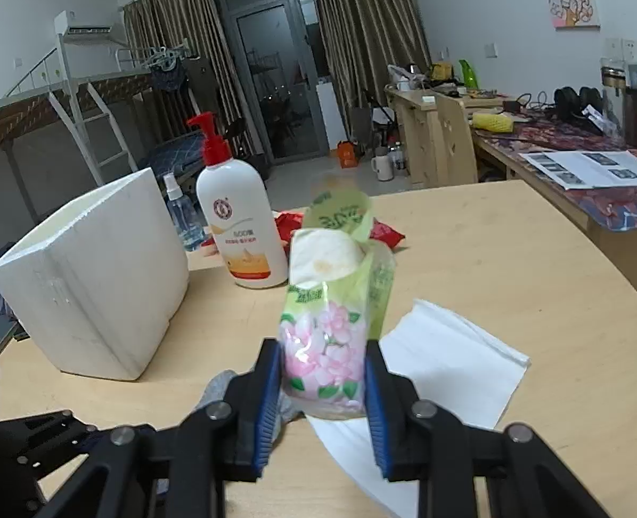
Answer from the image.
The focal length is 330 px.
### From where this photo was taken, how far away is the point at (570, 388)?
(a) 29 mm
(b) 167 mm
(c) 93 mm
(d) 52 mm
(b)

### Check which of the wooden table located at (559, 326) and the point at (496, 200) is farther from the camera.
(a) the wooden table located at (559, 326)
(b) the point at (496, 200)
(b)

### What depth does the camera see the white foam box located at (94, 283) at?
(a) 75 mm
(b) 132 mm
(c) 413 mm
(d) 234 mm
(d)

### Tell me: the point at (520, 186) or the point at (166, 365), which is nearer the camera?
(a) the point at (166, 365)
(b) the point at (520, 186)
(a)

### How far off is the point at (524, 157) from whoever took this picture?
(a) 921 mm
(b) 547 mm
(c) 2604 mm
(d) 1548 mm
(b)

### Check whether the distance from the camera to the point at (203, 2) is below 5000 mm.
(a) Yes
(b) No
(a)

